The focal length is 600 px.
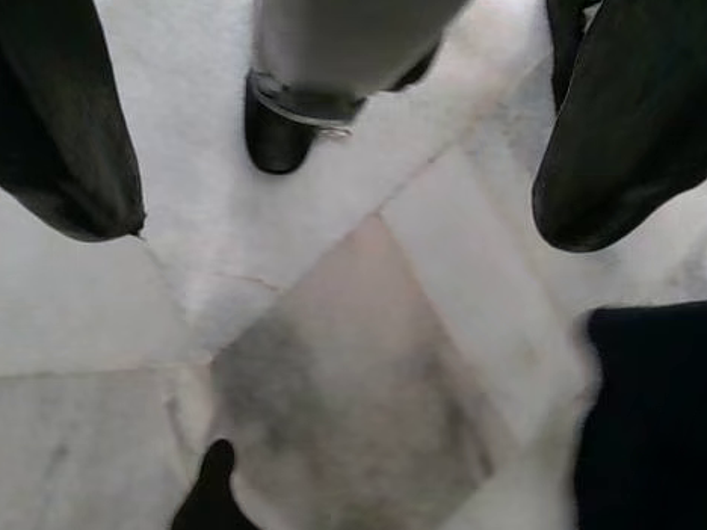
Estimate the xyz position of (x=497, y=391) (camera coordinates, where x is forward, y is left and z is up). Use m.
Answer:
(0.673, -0.158, -0.141)

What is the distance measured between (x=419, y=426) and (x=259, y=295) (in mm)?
226

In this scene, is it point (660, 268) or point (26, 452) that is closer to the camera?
point (26, 452)

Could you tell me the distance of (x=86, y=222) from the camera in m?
0.087

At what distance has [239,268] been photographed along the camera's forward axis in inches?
24.50

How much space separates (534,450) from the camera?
0.683 meters

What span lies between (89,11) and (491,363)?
25.11 inches

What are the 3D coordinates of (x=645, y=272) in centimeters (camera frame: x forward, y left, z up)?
(69.4, -32.9, -0.9)

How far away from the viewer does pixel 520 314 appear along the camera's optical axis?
2.207 ft

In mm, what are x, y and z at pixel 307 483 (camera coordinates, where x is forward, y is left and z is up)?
(642, 50, -235)

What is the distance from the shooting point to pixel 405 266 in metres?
0.650

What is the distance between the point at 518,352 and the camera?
674mm

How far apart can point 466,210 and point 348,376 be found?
0.715ft

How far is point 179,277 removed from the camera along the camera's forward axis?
0.613 m

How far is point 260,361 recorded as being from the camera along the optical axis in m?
0.629

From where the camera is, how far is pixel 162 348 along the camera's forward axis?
0.613 meters

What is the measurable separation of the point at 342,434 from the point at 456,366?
0.475 feet

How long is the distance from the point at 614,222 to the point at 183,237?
564 mm

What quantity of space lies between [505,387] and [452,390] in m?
0.061
